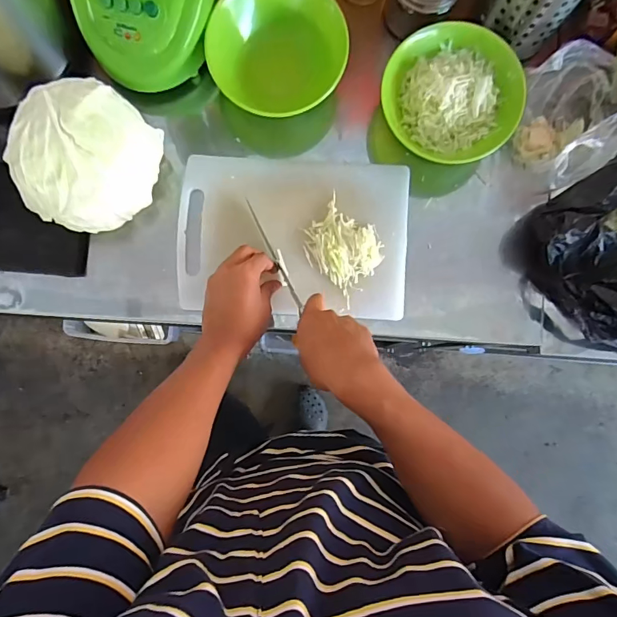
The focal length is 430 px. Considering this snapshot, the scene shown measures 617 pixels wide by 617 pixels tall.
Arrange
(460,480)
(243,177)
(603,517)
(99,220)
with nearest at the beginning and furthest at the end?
(460,480), (99,220), (243,177), (603,517)

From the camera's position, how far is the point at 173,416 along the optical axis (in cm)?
36.4

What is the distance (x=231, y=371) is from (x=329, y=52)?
0.417m

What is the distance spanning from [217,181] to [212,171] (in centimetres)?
1.8

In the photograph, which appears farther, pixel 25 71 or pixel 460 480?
pixel 25 71

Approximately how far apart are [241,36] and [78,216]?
0.295 meters

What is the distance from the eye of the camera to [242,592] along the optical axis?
0.229m

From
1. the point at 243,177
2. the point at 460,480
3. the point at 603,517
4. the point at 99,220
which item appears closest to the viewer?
the point at 460,480

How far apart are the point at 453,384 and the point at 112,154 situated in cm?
116.0

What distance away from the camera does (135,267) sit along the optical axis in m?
0.599

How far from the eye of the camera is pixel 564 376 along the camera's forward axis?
4.445 feet

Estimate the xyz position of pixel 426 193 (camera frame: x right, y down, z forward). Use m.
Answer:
(0.158, -0.150, 0.616)

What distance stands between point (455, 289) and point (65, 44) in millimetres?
596

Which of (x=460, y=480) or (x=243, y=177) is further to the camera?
(x=243, y=177)

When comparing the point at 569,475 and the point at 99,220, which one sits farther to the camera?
the point at 569,475

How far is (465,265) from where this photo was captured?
0.610 m

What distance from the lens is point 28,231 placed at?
56.6 cm

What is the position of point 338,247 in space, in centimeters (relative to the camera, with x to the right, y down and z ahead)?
(3.8, -7.6, 58.1)

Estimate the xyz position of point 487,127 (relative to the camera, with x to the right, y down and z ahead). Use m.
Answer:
(0.223, -0.223, 0.588)

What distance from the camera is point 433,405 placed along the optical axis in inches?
54.06

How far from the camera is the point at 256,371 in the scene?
4.347ft

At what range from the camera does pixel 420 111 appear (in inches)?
23.26

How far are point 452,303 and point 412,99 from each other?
26.5 centimetres
